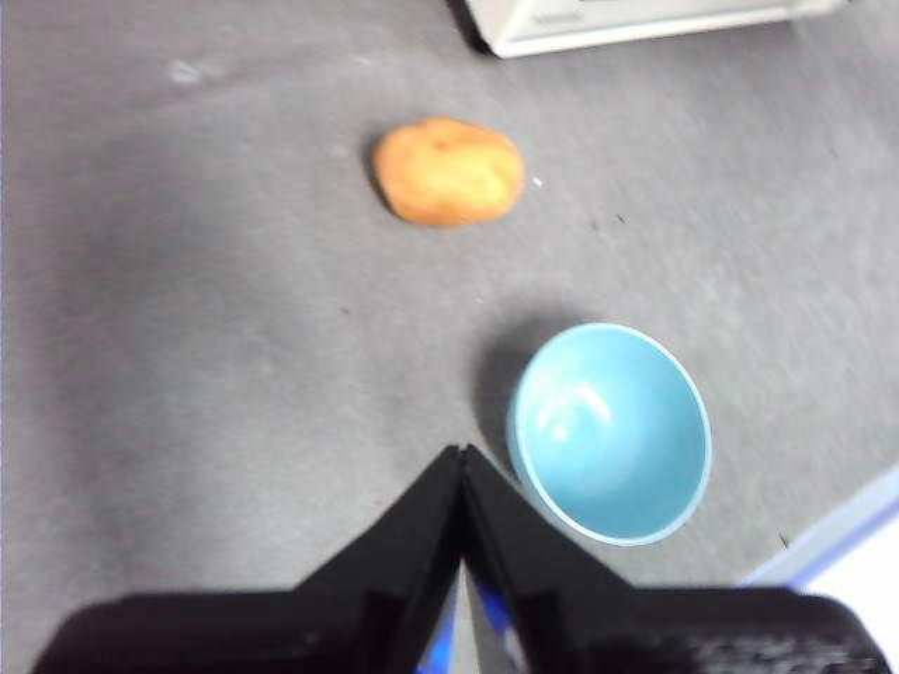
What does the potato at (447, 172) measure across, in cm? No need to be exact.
I'd say 6cm.
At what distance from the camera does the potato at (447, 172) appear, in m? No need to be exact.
I'd say 0.37m.
